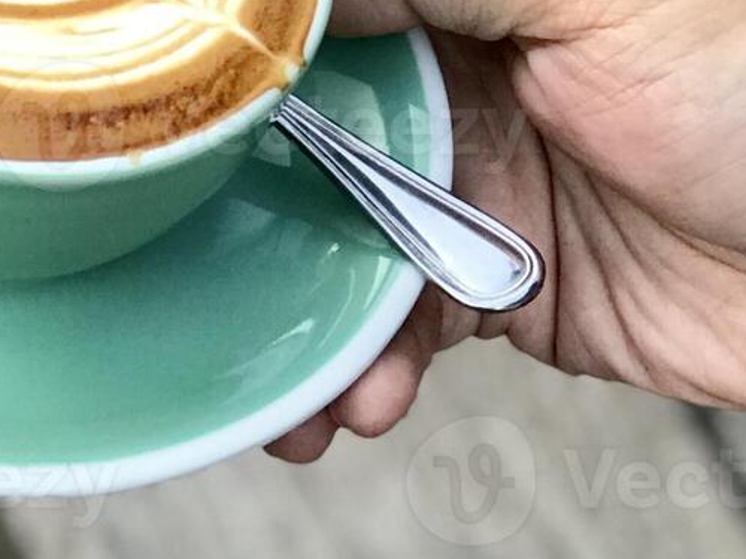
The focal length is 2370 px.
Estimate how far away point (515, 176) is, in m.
0.48
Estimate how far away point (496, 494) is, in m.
0.50
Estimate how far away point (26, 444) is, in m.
0.37
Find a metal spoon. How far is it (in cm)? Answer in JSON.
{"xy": [422, 216], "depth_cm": 39.1}
